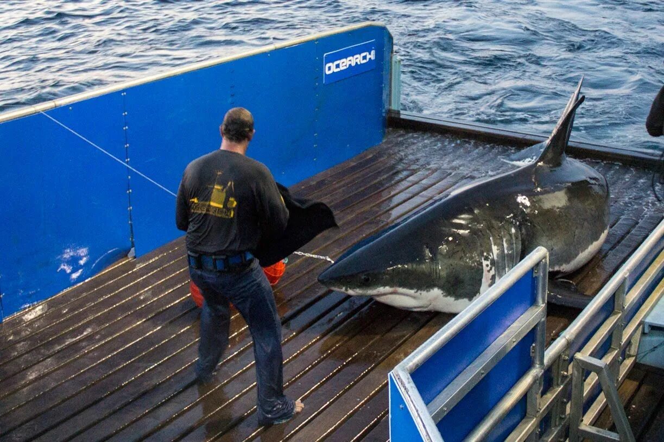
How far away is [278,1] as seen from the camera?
93.2 feet

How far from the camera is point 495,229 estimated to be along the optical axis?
6.39 meters

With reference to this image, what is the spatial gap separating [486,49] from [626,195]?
15105 millimetres

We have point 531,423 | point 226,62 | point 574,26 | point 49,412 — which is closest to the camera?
point 531,423

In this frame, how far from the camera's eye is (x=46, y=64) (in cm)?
2111

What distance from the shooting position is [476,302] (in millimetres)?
3357

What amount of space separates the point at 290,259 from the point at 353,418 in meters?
2.46

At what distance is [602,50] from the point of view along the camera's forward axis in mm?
22641

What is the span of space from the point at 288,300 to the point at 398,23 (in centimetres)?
2048

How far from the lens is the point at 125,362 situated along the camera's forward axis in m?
5.70

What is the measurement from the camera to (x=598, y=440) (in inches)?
178

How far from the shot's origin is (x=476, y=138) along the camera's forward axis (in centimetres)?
1056

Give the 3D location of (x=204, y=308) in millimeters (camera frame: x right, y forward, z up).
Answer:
(-814, 5055, -562)

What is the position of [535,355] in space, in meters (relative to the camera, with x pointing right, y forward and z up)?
(1.04, 4.06, -0.69)

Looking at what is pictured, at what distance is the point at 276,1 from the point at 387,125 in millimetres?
18694

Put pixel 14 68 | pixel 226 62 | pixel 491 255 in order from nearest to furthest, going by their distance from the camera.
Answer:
pixel 491 255
pixel 226 62
pixel 14 68

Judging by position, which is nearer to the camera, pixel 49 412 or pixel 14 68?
pixel 49 412

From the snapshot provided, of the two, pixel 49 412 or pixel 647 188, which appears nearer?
pixel 49 412

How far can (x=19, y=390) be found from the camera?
5.38 meters

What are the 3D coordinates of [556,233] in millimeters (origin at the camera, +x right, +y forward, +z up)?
(1917, 6730, -109)

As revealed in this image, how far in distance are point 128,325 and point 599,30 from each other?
21.8 meters

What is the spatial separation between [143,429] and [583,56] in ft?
66.1

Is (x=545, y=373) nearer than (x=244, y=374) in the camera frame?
Yes
